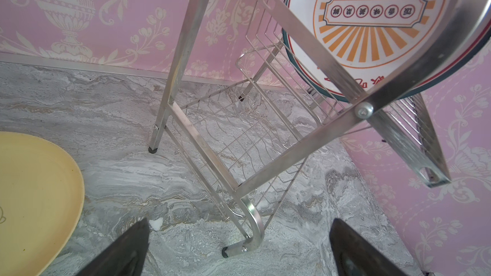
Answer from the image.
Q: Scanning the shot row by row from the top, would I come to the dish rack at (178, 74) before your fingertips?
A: yes
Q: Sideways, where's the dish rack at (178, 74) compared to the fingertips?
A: 7.3 centimetres left
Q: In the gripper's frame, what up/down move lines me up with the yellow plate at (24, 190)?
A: 10.3 centimetres down
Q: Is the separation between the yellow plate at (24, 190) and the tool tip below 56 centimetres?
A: yes
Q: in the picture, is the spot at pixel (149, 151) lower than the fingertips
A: no
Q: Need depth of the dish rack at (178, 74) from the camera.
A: 23.5 centimetres
